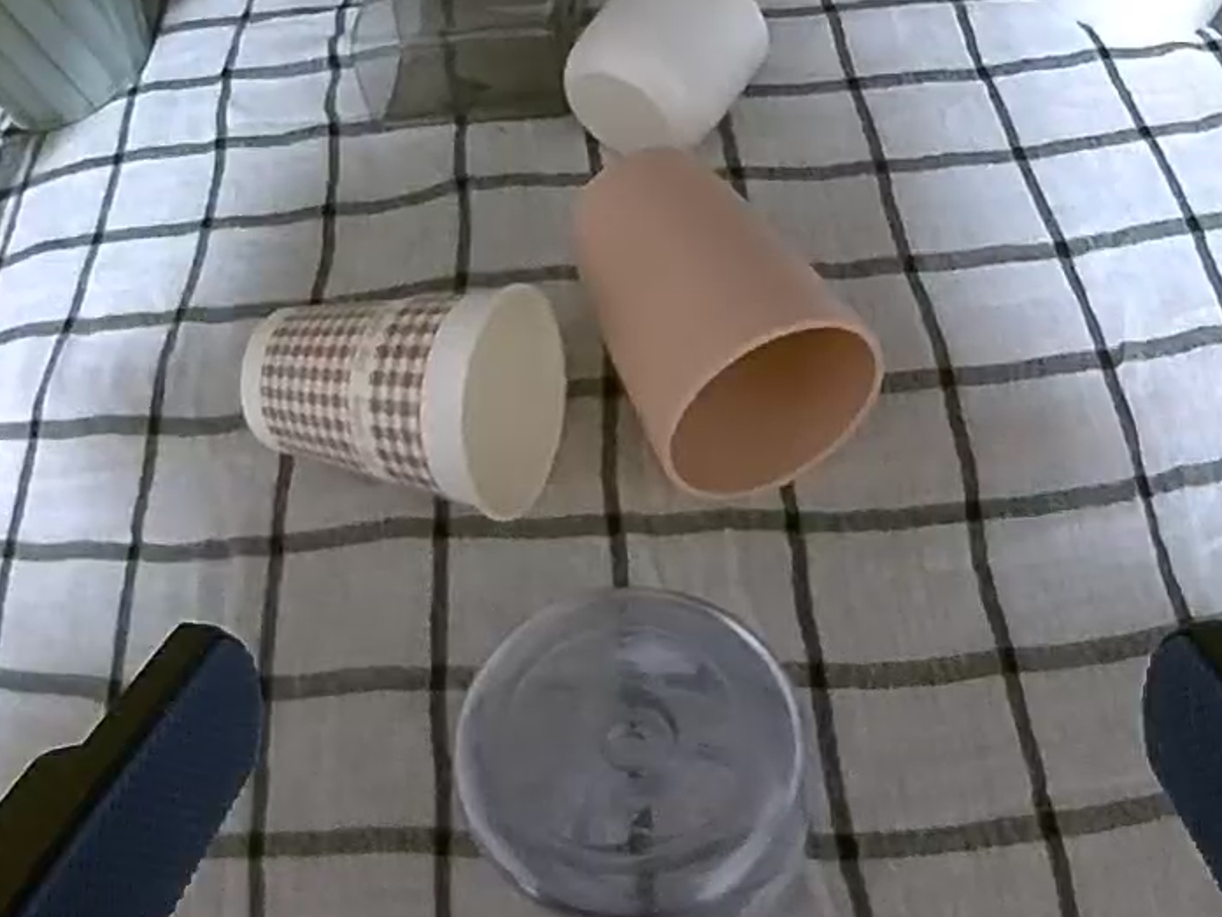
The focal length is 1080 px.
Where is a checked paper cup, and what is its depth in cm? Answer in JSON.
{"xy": [404, 400], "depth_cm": 31.0}
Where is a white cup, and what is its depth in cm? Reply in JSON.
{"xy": [668, 49], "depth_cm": 40.6}
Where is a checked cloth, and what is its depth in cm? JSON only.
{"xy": [1037, 377], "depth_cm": 36.7}
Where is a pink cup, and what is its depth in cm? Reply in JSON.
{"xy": [719, 326], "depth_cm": 30.4}
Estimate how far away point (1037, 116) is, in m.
0.446
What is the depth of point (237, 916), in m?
0.270
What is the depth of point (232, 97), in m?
0.497
